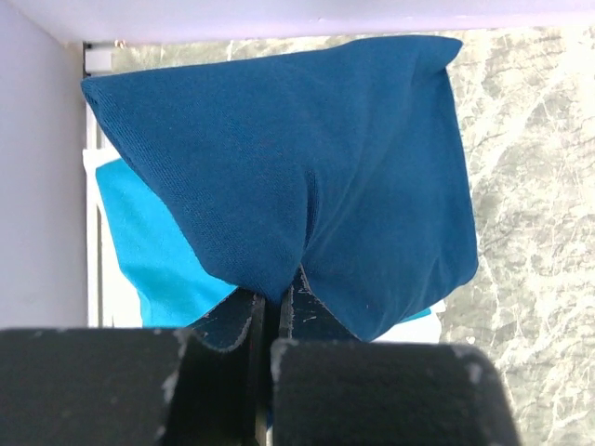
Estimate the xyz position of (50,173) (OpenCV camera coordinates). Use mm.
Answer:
(-220, -47, 323)

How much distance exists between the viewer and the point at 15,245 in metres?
0.29

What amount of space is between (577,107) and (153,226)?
369 mm

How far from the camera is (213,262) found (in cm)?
11.9

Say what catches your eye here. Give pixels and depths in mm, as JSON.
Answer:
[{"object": "folded dark blue t-shirt", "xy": [307, 158], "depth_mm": 158}]

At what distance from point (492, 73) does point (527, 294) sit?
195mm

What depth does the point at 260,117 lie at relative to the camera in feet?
0.51

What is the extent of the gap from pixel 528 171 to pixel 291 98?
9.73 inches

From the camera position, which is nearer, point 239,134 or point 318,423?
point 318,423

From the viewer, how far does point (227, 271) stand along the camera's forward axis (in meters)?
0.12

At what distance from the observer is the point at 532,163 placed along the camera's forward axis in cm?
31.3

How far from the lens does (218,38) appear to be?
0.33 metres

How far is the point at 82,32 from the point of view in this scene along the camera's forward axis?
327 mm

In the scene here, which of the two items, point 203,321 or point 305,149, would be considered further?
point 305,149

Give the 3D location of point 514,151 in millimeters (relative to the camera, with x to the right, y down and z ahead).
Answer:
(190, -64, 314)

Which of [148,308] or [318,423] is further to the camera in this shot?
[148,308]

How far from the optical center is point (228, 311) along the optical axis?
91 millimetres

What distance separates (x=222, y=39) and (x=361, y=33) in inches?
4.97
